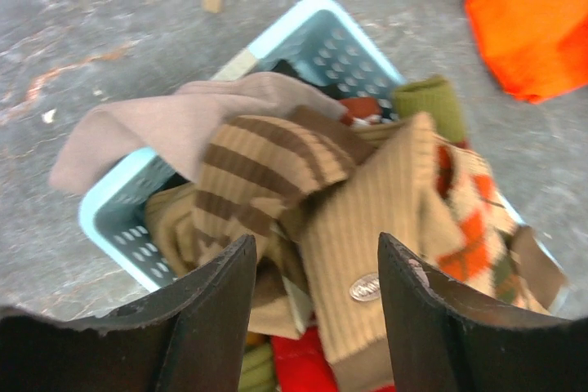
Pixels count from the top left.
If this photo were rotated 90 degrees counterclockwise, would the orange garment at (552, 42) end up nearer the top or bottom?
top
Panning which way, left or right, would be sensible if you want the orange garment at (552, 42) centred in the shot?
right
